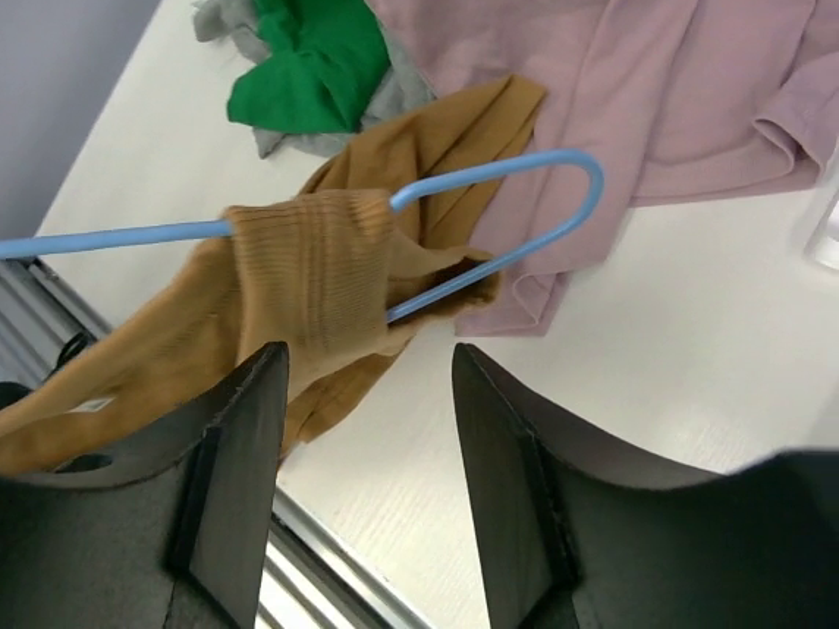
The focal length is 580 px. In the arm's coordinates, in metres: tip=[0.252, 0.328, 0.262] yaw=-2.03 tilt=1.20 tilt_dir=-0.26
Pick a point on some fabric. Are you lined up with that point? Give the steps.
Fabric: at (681, 43)
Where the gripper would land if it went straight down: (551, 410)
Offset right in the image ~ 0.104 m
Offset up in the image ~ 0.220 m
Image right, in the arm's axes = (cos(yaw), sin(yaw)) = (cos(-2.03), sin(-2.03)) = (-0.443, -0.896)
Image up, in the arm's axes = (-sin(yaw), cos(yaw)) = (0.896, -0.443)
Move = offset right * image right + offset up * image up = 0.104 * (-0.443, -0.896) + 0.220 * (0.896, -0.443) = (0.151, -0.191) m
Goal = tip + move = (0.252, 0.328) + (0.151, -0.191) = (0.403, 0.137) m
Length of the move = sqrt(0.151**2 + (-0.191)**2) = 0.243 m
Lined up (within 0.02 m)? 0.243 >= 0.02, so no
